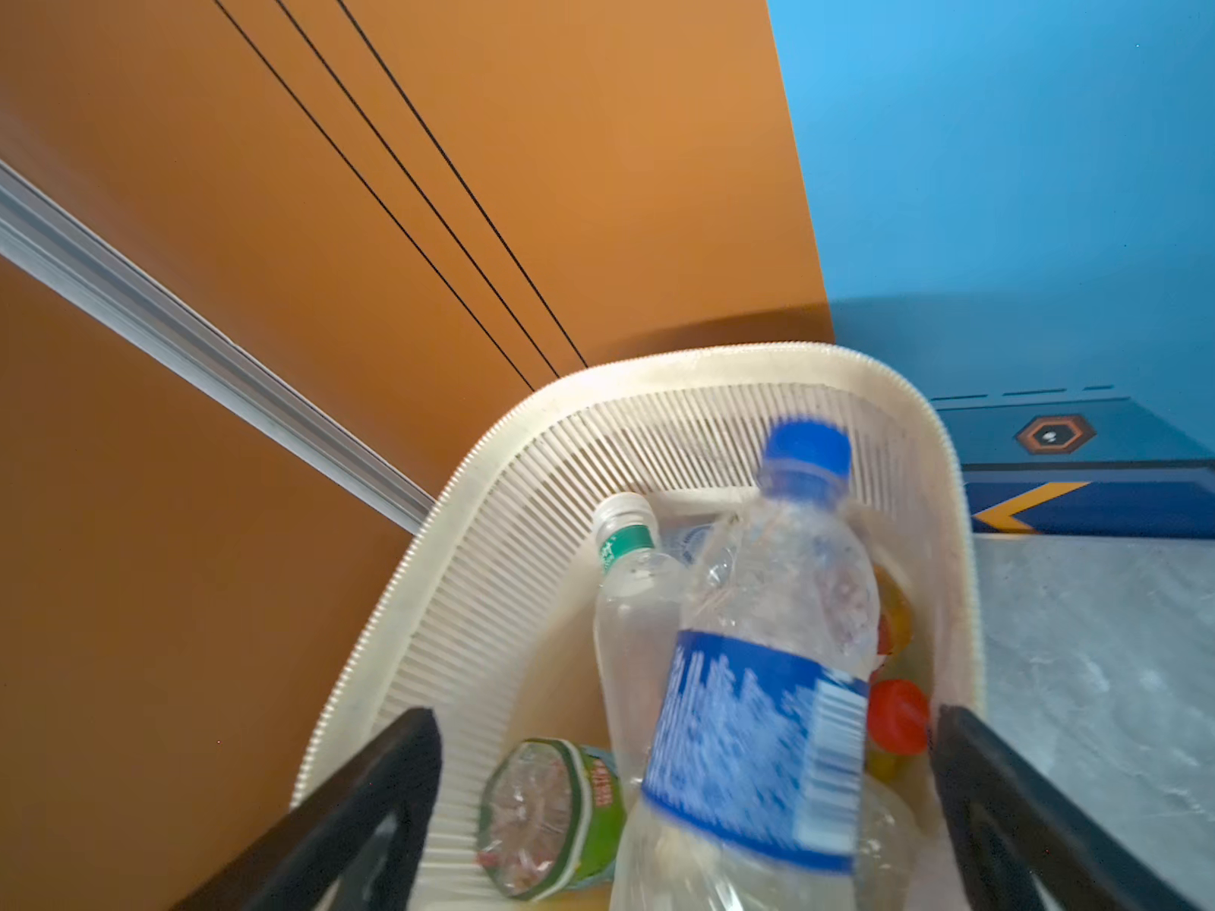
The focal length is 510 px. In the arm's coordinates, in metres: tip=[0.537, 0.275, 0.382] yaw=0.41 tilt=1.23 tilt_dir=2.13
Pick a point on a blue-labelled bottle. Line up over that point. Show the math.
Blue-labelled bottle: pixel (754, 733)
Spot straight below the gripper: (792, 811)
Error right in the image ≈ -0.008 m
Error up in the image ≈ 0.020 m
Image right, in the arm's axes = (cos(yaw), sin(yaw)) = (cos(0.41), sin(0.41)) = (0.917, 0.399)
Image up, in the arm's axes = (-sin(yaw), cos(yaw)) = (-0.399, 0.917)
Move = error right * image right + error up * image up = -0.008 * (0.917, 0.399) + 0.020 * (-0.399, 0.917) = (-0.015, 0.015) m
New position = tip + move = (0.537, 0.275) + (-0.015, 0.015) = (0.522, 0.290) m
Distance to move = sqrt((-0.015)^2 + 0.015^2) = 0.021 m
Lined up to begin with (within 0.02 m)? 0.021 >= 0.02, so no
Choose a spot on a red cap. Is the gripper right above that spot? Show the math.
Red cap: pixel (897, 714)
Spot straight below the gripper: (792, 811)
Error right in the image ≈ 0.036 m
Error up in the image ≈ 0.044 m
Image right, in the arm's axes = (cos(yaw), sin(yaw)) = (cos(0.41), sin(0.41)) = (0.917, 0.399)
Image up, in the arm's axes = (-sin(yaw), cos(yaw)) = (-0.399, 0.917)
Move = error right * image right + error up * image up = 0.036 * (0.917, 0.399) + 0.044 * (-0.399, 0.917) = (0.015, 0.055) m
New position = tip + move = (0.537, 0.275) + (0.015, 0.055) = (0.552, 0.330) m
Distance to move = sqrt(0.015^2 + 0.055^2) = 0.057 m
Lined up (within 0.02 m)? 0.057 >= 0.02, so no
